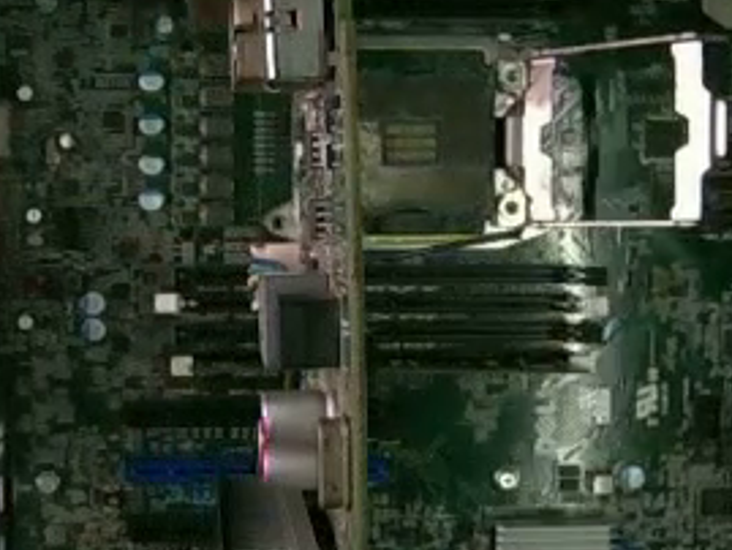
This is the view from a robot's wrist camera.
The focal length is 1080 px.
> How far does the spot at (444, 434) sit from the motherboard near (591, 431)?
53 mm
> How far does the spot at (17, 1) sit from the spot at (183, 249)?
105 mm
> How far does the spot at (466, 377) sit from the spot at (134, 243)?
127 mm
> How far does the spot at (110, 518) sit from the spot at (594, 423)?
177 mm
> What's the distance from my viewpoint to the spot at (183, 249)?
375 mm
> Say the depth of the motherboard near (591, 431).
398 mm
